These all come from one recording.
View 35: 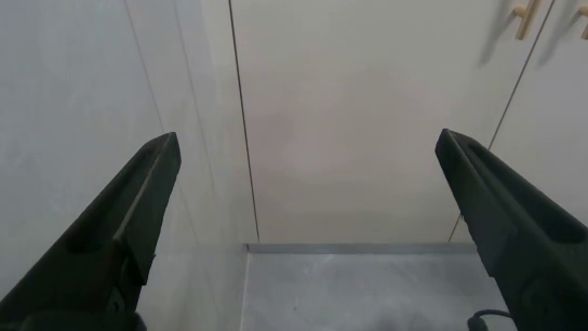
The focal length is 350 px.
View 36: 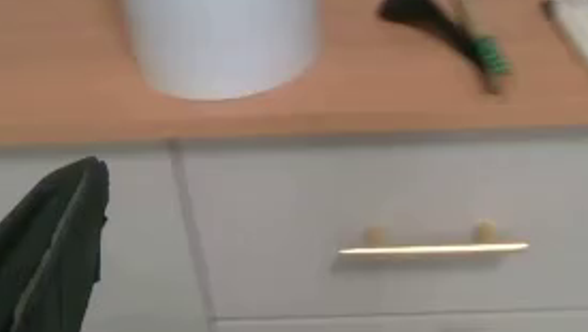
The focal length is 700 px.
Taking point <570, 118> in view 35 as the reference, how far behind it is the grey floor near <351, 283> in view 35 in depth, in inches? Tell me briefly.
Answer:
It's 11.5 inches farther away.
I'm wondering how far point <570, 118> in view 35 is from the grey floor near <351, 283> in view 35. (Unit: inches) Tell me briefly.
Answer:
They're about 19.7 inches apart.
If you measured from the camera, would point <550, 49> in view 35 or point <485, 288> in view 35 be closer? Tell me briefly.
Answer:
The nearer one is point <550, 49> in view 35.
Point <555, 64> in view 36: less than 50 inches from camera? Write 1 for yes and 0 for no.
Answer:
1
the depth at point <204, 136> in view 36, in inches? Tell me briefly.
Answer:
About 18.1 inches from the camera.
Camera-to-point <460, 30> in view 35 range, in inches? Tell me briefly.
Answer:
15.8 inches or so.
